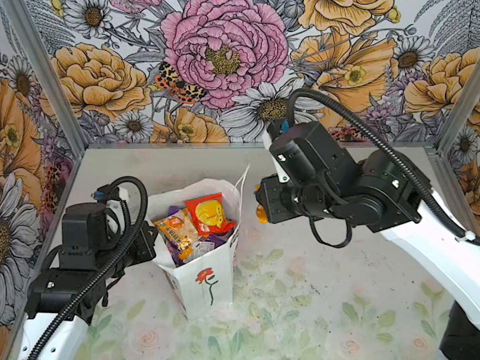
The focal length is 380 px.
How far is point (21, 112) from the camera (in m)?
0.946
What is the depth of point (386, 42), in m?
1.004
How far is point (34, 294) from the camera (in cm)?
48.7
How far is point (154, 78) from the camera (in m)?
1.075
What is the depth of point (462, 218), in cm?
109.0
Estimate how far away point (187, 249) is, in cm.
76.6
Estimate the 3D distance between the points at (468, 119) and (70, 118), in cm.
120.5
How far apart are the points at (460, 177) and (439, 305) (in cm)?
47.5
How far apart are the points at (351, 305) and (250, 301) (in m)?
0.240
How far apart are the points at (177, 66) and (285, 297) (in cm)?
67.3
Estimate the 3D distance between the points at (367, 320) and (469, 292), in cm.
49.6
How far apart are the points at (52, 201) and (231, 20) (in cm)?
71.4
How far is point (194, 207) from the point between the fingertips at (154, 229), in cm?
9.2
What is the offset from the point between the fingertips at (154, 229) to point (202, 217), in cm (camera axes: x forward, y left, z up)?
3.3, -9.1, 2.2
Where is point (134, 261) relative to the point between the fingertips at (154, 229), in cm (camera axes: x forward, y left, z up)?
-9.3, 1.3, -4.3
